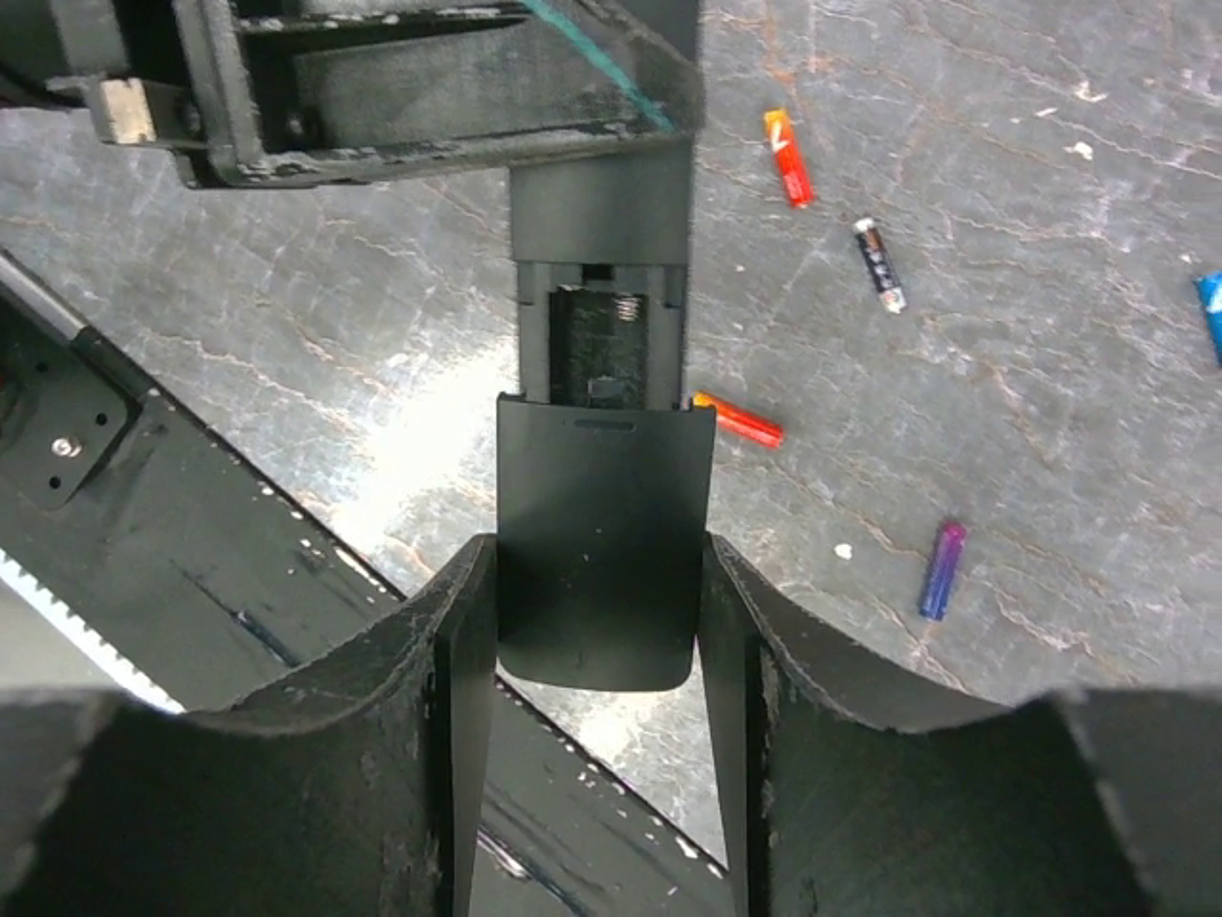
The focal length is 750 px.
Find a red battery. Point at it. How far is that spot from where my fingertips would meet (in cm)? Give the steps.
Where the fingertips would meet: pixel (596, 551), depth ≈ 14.9 cm
Red battery: pixel (799, 191), depth ≈ 32.3 cm
Ahead = object depth − fingertip depth = 32.3 − 14.9 = 17.4 cm
Right of the fingertips ≈ 8.5 cm
Down from the fingertips ≈ -13.5 cm
Total distance = √(ahead² + right² + down²) = √(17.4² + 8.5² + (-13.5)²) = 23.6 cm
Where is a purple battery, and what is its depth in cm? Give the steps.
Pixel: (951, 535)
Edge pixels: (929, 617), (956, 521)
Size in pixels = √((956 − 929)² + (617 − 521)²) = 100 px
Actual size ≈ 4.4 cm
Depth = focal length × actual size ÷ size in pixels = 750 × 4.4 ÷ 100 = 33.0 cm
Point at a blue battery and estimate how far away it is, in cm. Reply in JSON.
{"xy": [1207, 285], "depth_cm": 31.3}
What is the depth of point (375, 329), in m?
0.354
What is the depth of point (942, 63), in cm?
32.5
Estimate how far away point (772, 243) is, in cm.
33.5
